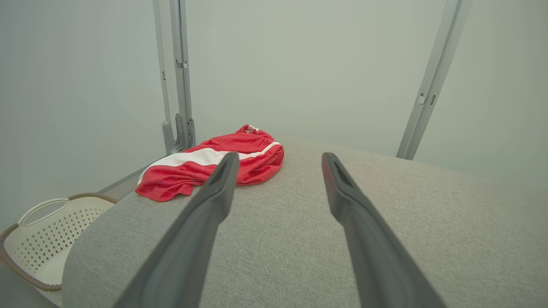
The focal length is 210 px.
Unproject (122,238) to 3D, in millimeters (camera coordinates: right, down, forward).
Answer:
(-208, 126, 280)

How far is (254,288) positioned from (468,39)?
2.995ft

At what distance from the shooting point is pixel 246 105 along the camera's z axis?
971 millimetres

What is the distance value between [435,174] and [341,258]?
0.35 metres

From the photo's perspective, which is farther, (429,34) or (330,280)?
(429,34)

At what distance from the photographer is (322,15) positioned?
73.9 centimetres

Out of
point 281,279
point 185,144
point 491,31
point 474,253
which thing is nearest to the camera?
point 281,279

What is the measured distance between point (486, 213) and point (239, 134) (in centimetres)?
48.6

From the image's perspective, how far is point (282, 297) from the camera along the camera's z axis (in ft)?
0.74

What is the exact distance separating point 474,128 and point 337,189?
93.7cm

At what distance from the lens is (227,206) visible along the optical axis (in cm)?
8.5

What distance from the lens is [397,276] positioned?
0.05 meters

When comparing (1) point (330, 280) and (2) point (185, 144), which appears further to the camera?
(2) point (185, 144)

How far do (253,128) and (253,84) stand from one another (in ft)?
1.52

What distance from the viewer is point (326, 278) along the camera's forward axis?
241mm

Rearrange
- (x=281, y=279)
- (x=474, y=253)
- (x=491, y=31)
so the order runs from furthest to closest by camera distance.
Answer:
(x=491, y=31), (x=474, y=253), (x=281, y=279)

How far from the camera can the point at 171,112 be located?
3.305 feet

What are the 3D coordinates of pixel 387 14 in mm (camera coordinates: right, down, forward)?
(378, -441, 678)

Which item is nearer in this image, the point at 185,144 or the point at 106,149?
the point at 106,149

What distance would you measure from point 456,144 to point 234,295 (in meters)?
0.91

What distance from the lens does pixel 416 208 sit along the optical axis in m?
0.34

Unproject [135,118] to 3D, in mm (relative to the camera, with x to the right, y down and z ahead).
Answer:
(-549, -114, 821)

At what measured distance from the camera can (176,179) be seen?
0.36 metres
